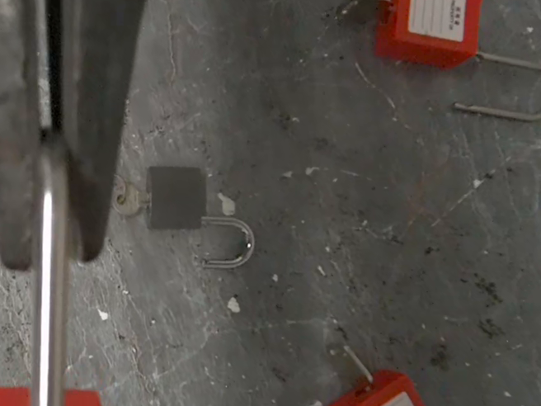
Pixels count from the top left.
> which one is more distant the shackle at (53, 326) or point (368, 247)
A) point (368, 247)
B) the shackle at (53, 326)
A)
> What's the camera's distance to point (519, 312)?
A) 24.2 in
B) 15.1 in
B)
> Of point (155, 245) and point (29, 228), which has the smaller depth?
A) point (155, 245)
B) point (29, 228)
B)
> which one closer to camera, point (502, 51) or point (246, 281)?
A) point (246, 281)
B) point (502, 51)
A)
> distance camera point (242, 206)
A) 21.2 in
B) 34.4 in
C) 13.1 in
C)
